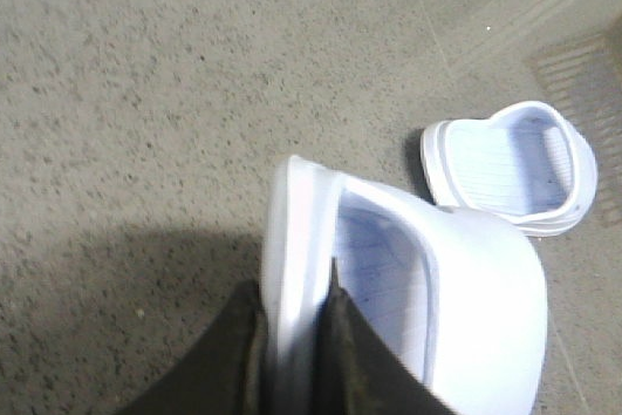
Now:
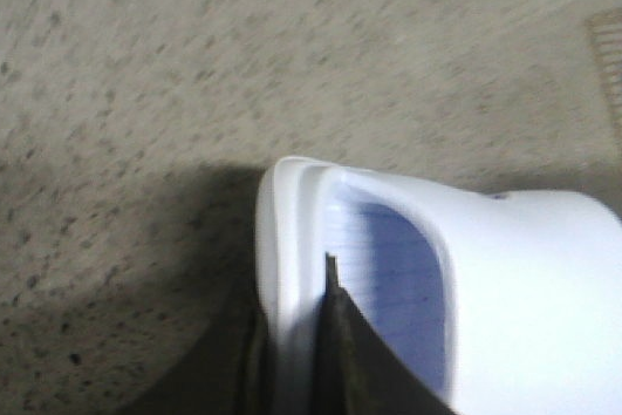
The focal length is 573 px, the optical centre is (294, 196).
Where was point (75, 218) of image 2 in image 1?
[175, 248]
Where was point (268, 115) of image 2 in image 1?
[268, 180]
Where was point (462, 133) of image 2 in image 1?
[397, 173]
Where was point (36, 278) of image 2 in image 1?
[162, 280]
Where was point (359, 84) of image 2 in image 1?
[321, 153]
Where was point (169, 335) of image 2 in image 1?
hidden
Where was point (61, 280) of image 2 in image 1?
[174, 280]
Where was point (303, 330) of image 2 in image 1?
moved
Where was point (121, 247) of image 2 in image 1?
[199, 262]
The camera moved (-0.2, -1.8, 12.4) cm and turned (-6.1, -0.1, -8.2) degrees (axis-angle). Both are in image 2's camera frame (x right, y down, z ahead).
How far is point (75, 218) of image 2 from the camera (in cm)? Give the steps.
Same point in image 1: (175, 248)
Lens distortion: small
With the camera's turn undone = (175, 248) rotated by (6.1, 0.1, 8.2) degrees = (174, 170)
Shift in x = 174 - 75 = 99 px
Pixels from centre = 174 - 294 = -120 px
Depth = (focal length · move right - pixels from centre · move ahead) / shift = (573 · (-0.2) - (-120) · 12.4) / 99 = (-114.6 - (-1488)) / 99 = 1373.4 / 99 = 13.9 cm
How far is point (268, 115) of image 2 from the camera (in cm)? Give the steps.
Same point in image 1: (268, 180)
Lens distortion: small
With the camera's turn undone = (268, 180) rotated by (6.1, 0.1, 8.2) degrees = (276, 115)
Shift in x = 276 - 268 = 8 px, too small to triangulate
Estimated depth ≈ 19.0 cm
